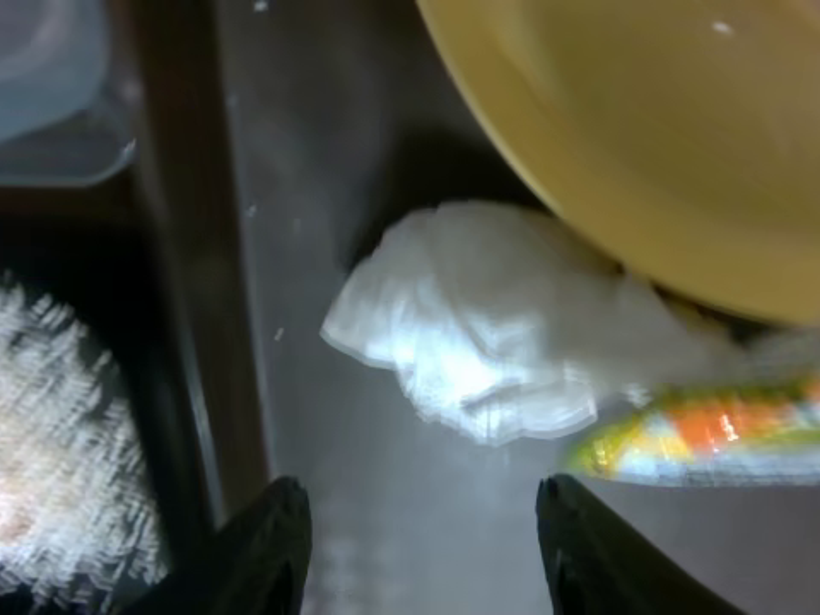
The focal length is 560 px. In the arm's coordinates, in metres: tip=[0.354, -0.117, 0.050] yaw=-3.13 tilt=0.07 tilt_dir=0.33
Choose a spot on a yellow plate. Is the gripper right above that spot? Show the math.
Yellow plate: pixel (714, 130)
Where the gripper would land: (423, 402)
Error right in the picture ≈ 0.054 m
Error up in the picture ≈ 0.056 m
Picture right, in the arm's axes = (cos(yaw), sin(yaw)) = (cos(-3.13), sin(-3.13)) = (-1.000, -0.012)
Picture up, in the arm's axes = (-sin(yaw), cos(yaw)) = (0.012, -1.000)
Move = error right · picture right + error up · picture up = 0.054 · (-1.000, -0.012) + 0.056 · (0.012, -1.000) = (-0.053, -0.057) m
Target = tip + move = (0.354, -0.117) + (-0.053, -0.057) = (0.301, -0.174) m
Length of the move = √((-0.053)² + (-0.057)²) = 0.078 m
Lined up (within 0.02 m)? 0.078 ≥ 0.02, so no
